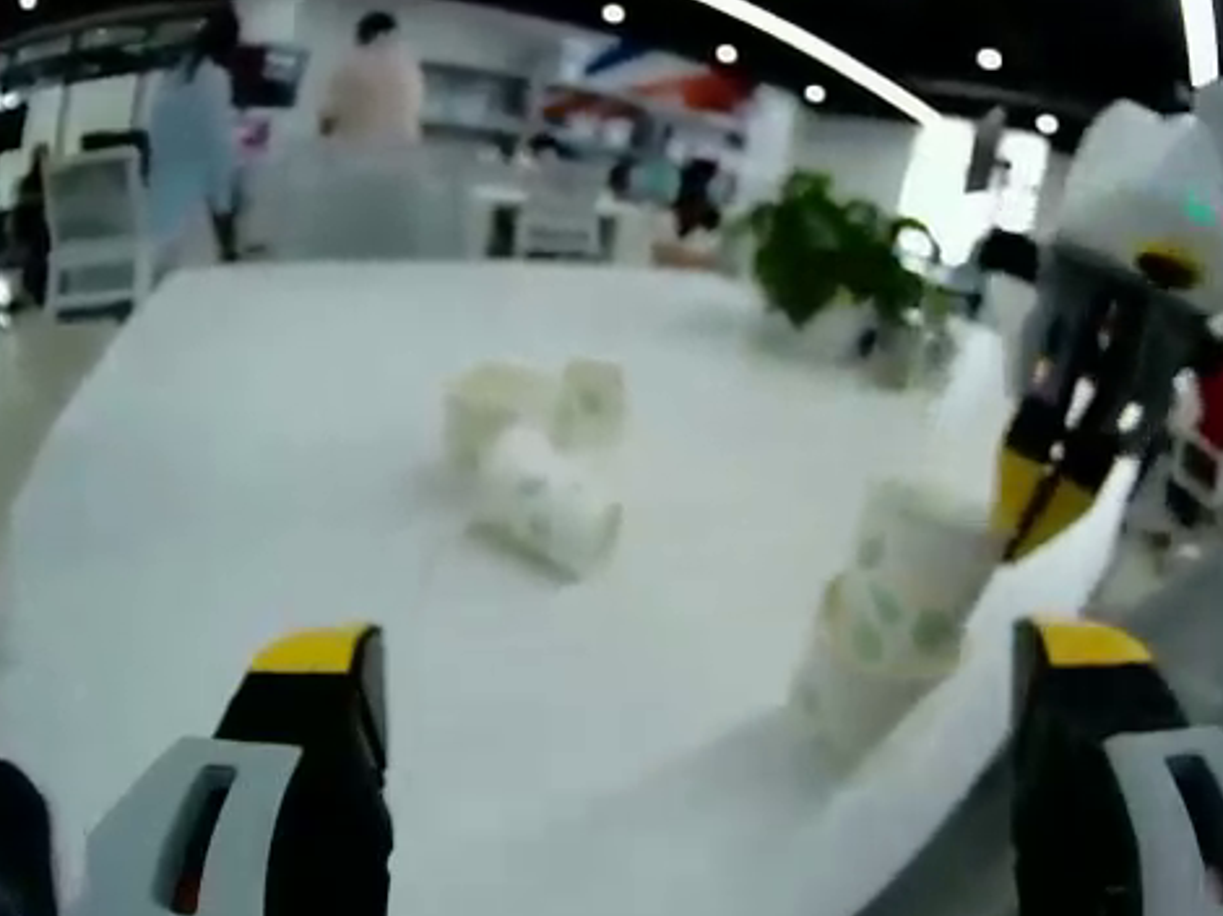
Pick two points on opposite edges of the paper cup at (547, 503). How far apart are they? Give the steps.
Actual size ≈ 6.2 cm
Endpoints: (523, 548), (572, 461)
Size in pixels = √((572 - 523)² + (548 - 461)²) = 100 px
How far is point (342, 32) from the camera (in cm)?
340.5
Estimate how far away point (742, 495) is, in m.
0.466
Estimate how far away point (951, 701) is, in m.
0.273
